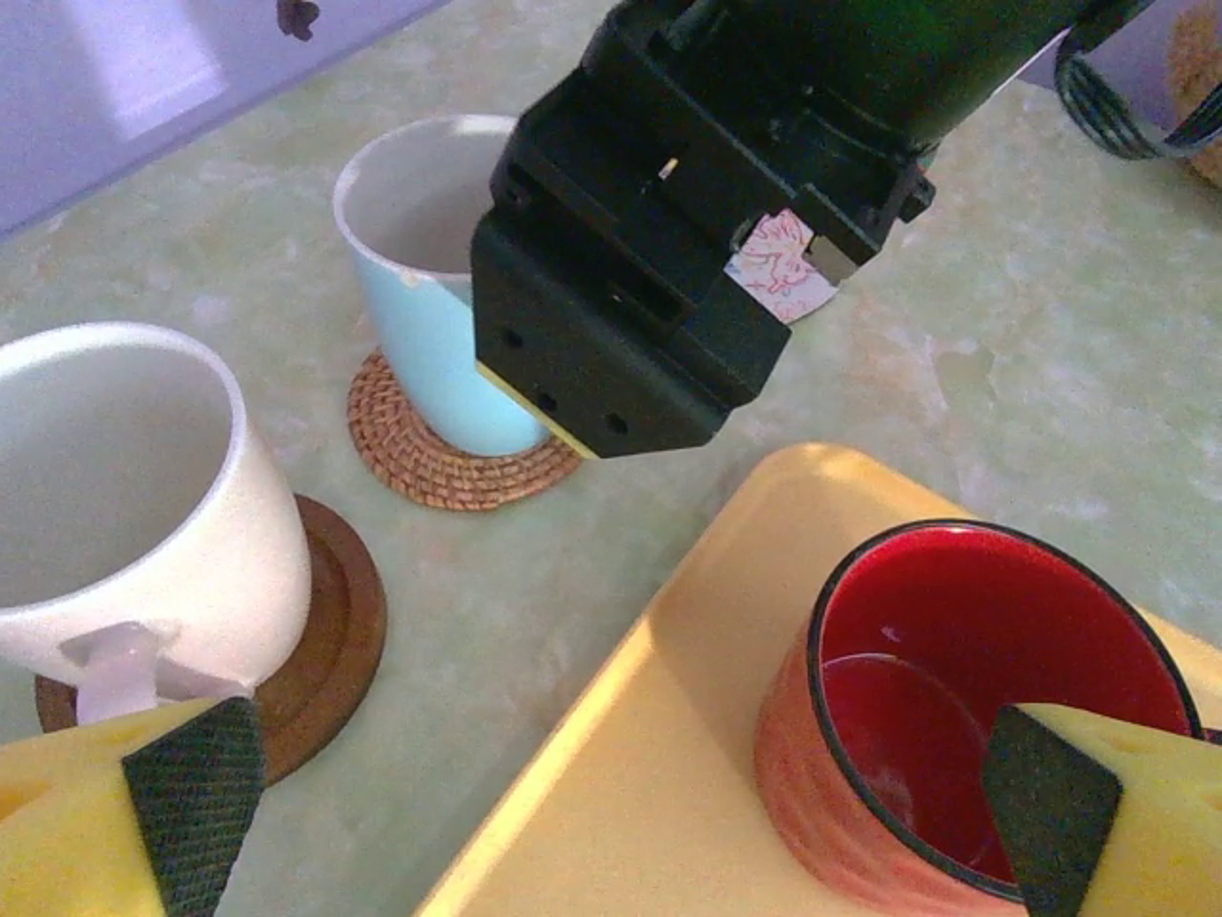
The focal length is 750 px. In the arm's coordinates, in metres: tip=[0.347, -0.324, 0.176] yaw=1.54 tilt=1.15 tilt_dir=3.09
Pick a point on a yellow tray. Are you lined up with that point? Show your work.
Yellow tray: pixel (634, 816)
Spot straight below the gripper: (602, 872)
Gap right in the picture ≈ 0.010 m
Gap up in the picture ≈ 0.015 m
Picture right, in the arm's axes = (cos(yaw), sin(yaw)) = (cos(1.54), sin(1.54)) = (0.031, 1.000)
Picture up, in the arm's axes = (-sin(yaw), cos(yaw)) = (-1.000, 0.031)
Move = gap right × picture right + gap up × picture up = 0.010 × (0.031, 1.000) + 0.015 × (-1.000, 0.031) = (-0.015, 0.010) m
Goal = tip + move = (0.347, -0.324) + (-0.015, 0.010) = (0.332, -0.314) m
Length of the move = √((-0.015)² + 0.010²) = 0.018 m
Lined up (within 0.02 m)? 0.018 < 0.02, so yes
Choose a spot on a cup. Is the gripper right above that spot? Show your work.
Cup: pixel (413, 195)
Spot straight below the gripper: (602, 872)
Gap right in the picture ≈ -0.071 m
Gap up in the picture ≈ 0.191 m
Picture right, in the arm's axes = (cos(yaw), sin(yaw)) = (cos(1.54), sin(1.54)) = (0.031, 1.000)
Picture up, in the arm's axes = (-sin(yaw), cos(yaw)) = (-1.000, 0.031)
Move = gap right × picture right + gap up × picture up = -0.071 × (0.031, 1.000) + 0.191 × (-1.000, 0.031) = (-0.193, -0.065) m
Goal = tip + move = (0.347, -0.324) + (-0.193, -0.065) = (0.154, -0.389) m
Length of the move = √((-0.193)² + (-0.065)²) = 0.204 m
Lined up (within 0.02 m)? 0.204 ≥ 0.02, so no
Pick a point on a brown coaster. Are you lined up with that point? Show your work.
Brown coaster: pixel (430, 472)
Spot straight below the gripper: (602, 872)
Gap right in the picture ≈ -0.071 m
Gap up in the picture ≈ 0.137 m
Picture right, in the arm's axes = (cos(yaw), sin(yaw)) = (cos(1.54), sin(1.54)) = (0.031, 1.000)
Picture up, in the arm's axes = (-sin(yaw), cos(yaw)) = (-1.000, 0.031)
Move = gap right × picture right + gap up × picture up = -0.071 × (0.031, 1.000) + 0.137 × (-1.000, 0.031) = (-0.139, -0.067) m
Goal = tip + move = (0.347, -0.324) + (-0.139, -0.067) = (0.208, -0.391) m
Length of the move = √((-0.139)² + (-0.067)²) = 0.154 m
Lined up (within 0.02 m)? 0.154 ≥ 0.02, so no
